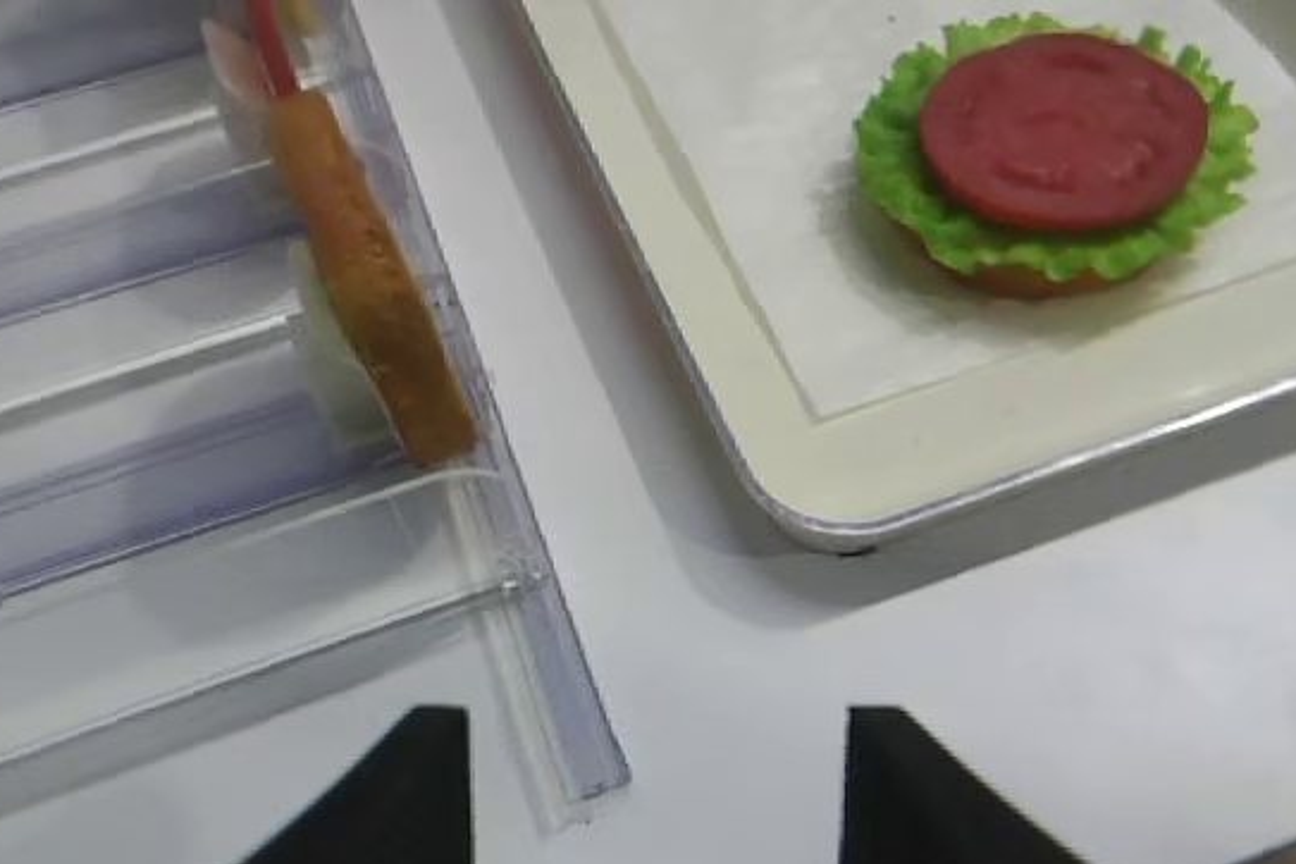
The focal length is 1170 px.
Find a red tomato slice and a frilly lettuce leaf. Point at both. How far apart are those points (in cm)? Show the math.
Red tomato slice: pixel (1051, 132), depth ≈ 35.2 cm
Frilly lettuce leaf: pixel (955, 237), depth ≈ 34.5 cm
Gap in the image plane ≈ 4.4 cm
Depth gap = 35.2 - 34.5 = 0.7 cm
Straight-line distance = √(gap in the image plane² + depth gap²) = √(4.4² + 0.7²) = 4.5 cm
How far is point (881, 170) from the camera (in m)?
0.362
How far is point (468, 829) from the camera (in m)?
0.120
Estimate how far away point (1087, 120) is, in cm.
35.3
